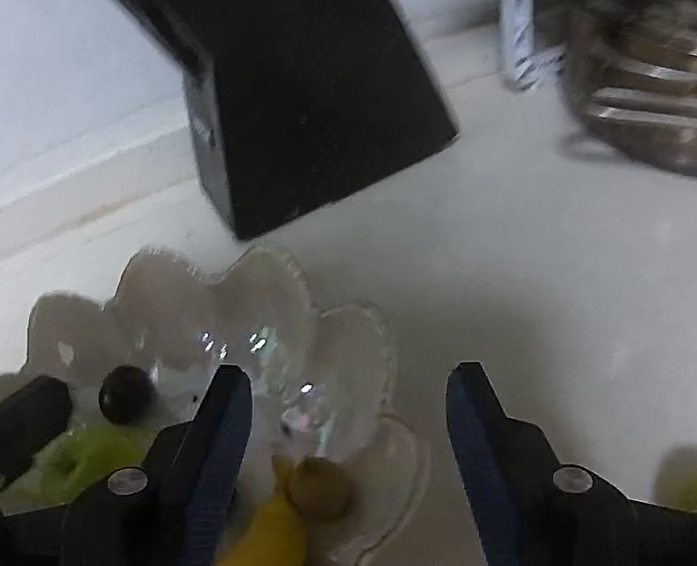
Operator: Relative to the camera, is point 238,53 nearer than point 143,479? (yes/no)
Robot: No.
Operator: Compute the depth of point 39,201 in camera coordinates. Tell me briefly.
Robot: Close to 36.2cm.
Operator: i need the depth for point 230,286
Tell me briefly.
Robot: Estimated at 23.8cm.
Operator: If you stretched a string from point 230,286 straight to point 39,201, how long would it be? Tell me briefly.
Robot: Around 23.0cm, point to point.
